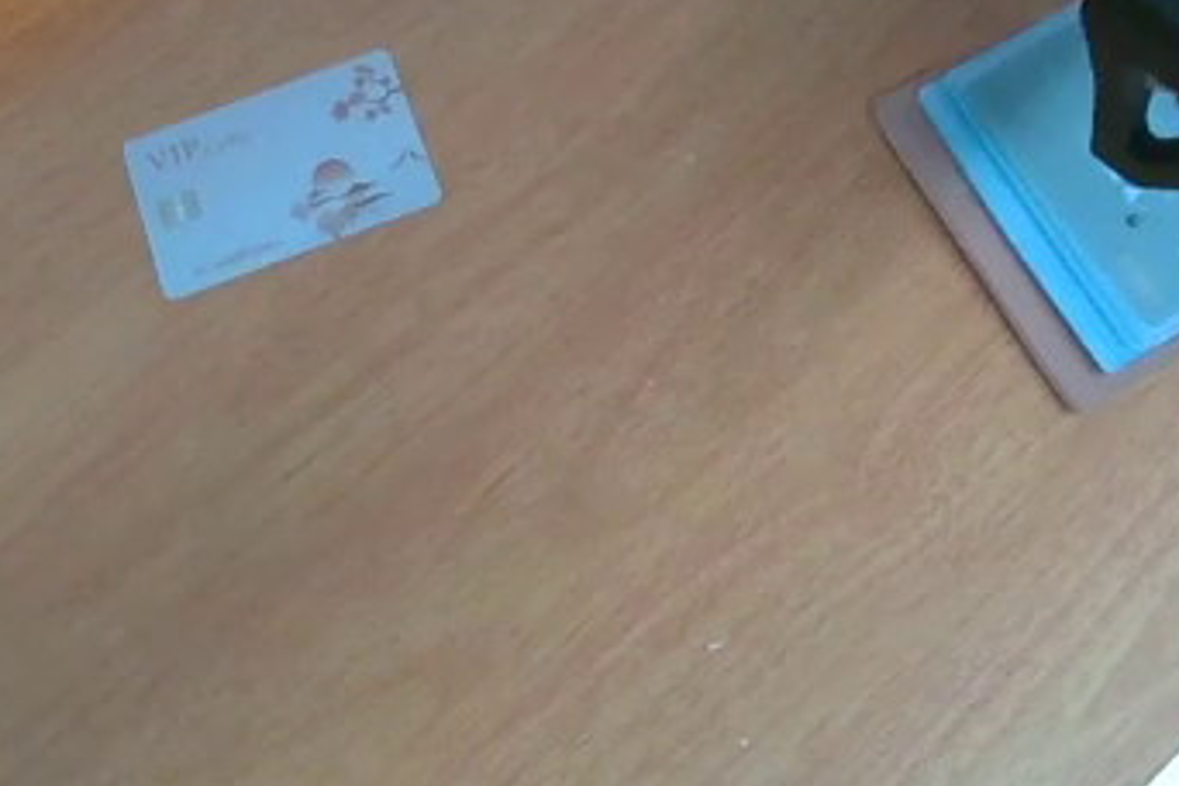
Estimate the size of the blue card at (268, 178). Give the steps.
Actual size ≈ 8.4 cm
Opposite edges: (146, 223), (414, 125)
Apparent size = sqrt((414 - 146)^2 + (223 - 125)^2) = 285 px
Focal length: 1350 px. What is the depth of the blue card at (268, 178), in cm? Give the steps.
Depth = focal length * actual size / apparent size = 1350 * 8.4 / 285 = 39.8 cm
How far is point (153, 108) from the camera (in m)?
0.408
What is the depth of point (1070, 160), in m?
0.374
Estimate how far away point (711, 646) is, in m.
0.351
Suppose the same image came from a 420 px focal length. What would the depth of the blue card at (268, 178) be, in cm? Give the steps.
Depth = focal length * actual size / apparent size = 420 * 8.4 / 285 = 12.4 cm
